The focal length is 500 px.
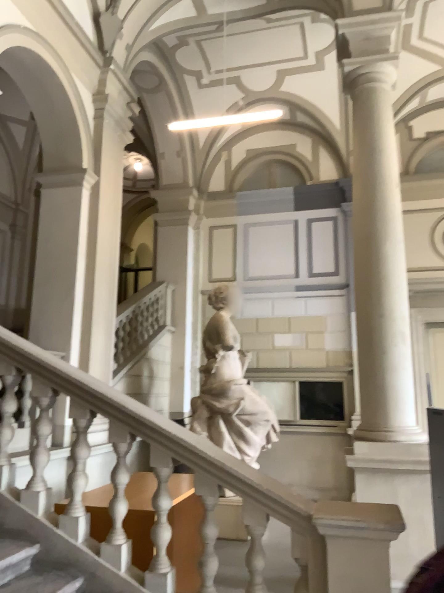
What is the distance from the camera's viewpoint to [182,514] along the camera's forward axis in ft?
8.95

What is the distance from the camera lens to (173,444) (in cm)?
279

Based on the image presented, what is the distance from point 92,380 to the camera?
2982mm

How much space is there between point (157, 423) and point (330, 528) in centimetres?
106

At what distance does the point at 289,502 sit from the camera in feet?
8.40

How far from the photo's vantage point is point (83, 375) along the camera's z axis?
299cm

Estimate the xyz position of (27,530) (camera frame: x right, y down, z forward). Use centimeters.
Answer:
(-112, 139, 288)

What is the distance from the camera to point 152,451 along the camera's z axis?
9.75 ft

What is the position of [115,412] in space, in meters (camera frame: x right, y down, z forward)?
(-0.61, 0.71, 2.89)

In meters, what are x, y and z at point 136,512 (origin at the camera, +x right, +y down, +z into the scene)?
(-0.50, 1.30, 2.92)

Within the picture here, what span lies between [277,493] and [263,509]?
128 mm

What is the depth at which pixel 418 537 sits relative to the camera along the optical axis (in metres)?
2.88

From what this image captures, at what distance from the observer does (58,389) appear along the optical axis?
3025mm

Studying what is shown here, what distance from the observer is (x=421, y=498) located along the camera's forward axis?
297cm
